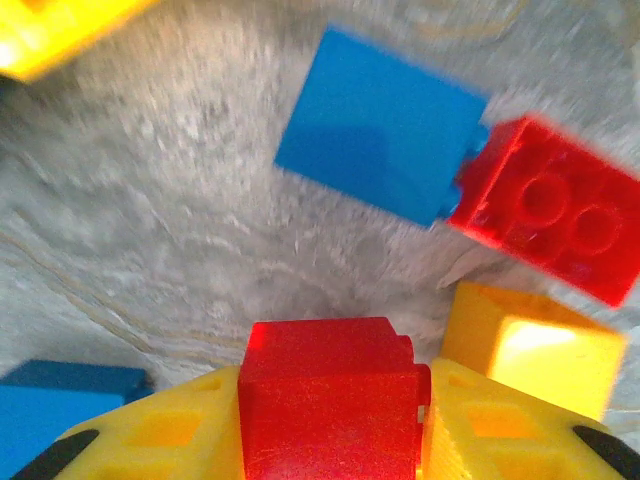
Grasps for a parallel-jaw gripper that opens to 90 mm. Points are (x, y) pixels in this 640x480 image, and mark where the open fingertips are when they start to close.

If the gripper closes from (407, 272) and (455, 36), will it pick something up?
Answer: Yes

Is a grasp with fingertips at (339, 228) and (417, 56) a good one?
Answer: Yes

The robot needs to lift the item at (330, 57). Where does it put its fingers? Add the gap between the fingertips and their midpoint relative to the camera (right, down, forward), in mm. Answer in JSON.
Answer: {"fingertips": [[336, 234], [414, 47]], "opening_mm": 55, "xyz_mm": [14, -27, 108]}

